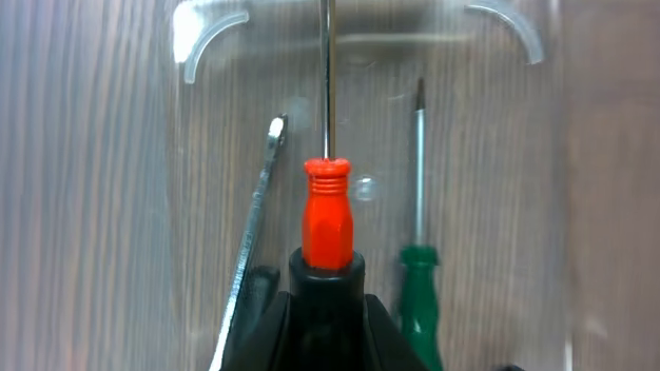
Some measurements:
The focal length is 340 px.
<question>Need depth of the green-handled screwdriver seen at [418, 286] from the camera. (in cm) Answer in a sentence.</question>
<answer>Seen from the camera, the green-handled screwdriver seen at [418, 286] lies at a depth of 13.1 centimetres.</answer>
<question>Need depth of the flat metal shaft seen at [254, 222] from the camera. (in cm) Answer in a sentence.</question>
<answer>Seen from the camera, the flat metal shaft seen at [254, 222] lies at a depth of 14.5 centimetres.</answer>
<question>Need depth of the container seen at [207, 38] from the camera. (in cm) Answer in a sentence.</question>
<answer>Seen from the camera, the container seen at [207, 38] lies at a depth of 14.4 centimetres.</answer>
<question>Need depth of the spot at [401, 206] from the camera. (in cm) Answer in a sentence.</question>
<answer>Seen from the camera, the spot at [401, 206] lies at a depth of 14.3 centimetres.</answer>
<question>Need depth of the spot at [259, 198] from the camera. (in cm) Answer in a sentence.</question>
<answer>Seen from the camera, the spot at [259, 198] lies at a depth of 14.4 centimetres.</answer>
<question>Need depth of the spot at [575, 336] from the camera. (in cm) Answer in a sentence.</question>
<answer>Seen from the camera, the spot at [575, 336] lies at a depth of 14.2 centimetres.</answer>
